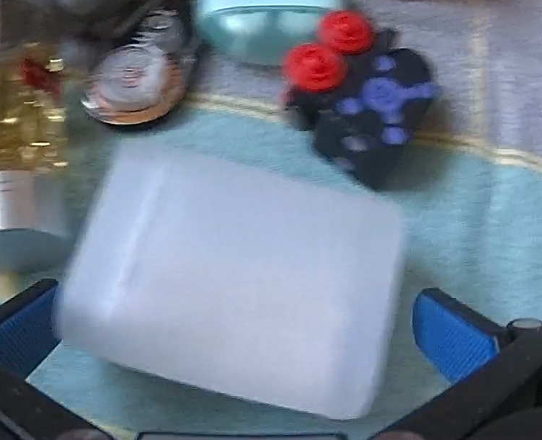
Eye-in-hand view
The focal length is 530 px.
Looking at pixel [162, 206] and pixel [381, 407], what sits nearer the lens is pixel [162, 206].
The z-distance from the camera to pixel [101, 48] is 21 cm.
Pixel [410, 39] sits 22 cm from the camera.
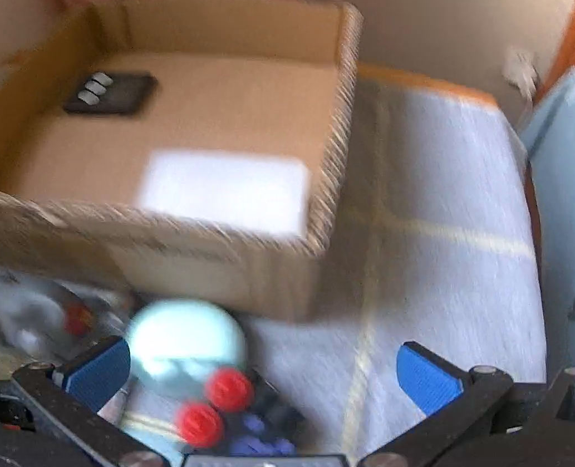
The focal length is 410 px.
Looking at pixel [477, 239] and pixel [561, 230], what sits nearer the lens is pixel [477, 239].
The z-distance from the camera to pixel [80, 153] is 27 cm.
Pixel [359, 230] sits 26 cm from the camera.
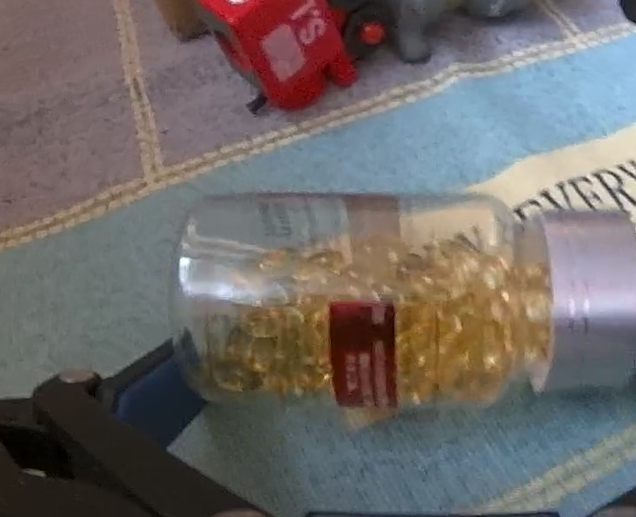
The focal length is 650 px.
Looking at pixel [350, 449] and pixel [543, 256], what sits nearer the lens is pixel [543, 256].
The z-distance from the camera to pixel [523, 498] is 13 cm.
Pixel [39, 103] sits 22 cm from the camera.
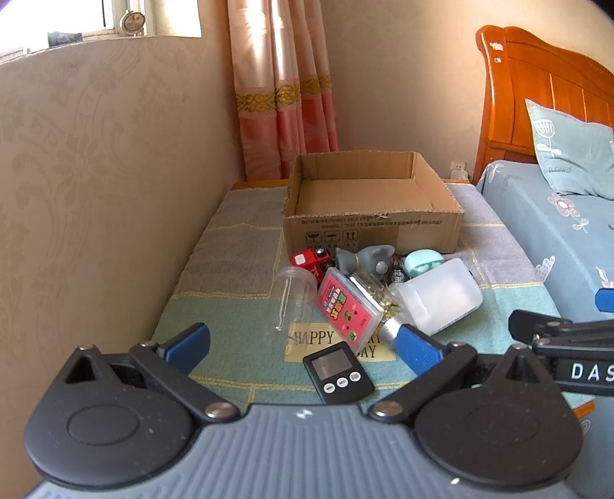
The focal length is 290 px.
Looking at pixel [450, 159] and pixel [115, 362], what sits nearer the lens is pixel [115, 362].
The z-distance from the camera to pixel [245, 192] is 58 cm.
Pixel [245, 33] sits 48 cm from the camera.
